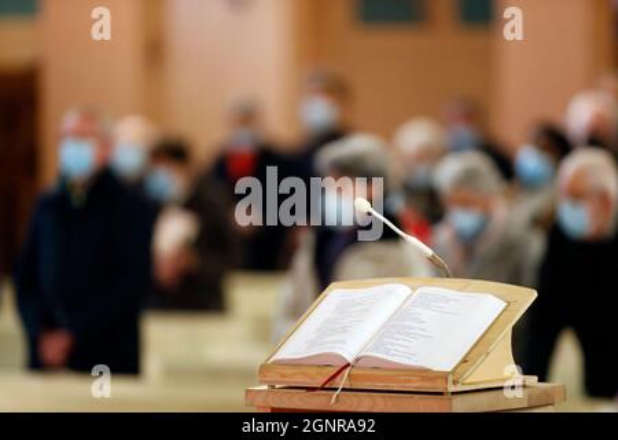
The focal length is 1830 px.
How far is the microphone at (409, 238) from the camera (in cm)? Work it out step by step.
Opposite edges: (355, 199), (450, 272)
True span across the line of sight ≈ 32.0 cm
Span in the image = sqrt((450 - 355)^2 + (272 - 199)^2) = 120 px
Depth = focal length * true span / span in the image = 1830 * 32.0 / 120 = 488.0 cm
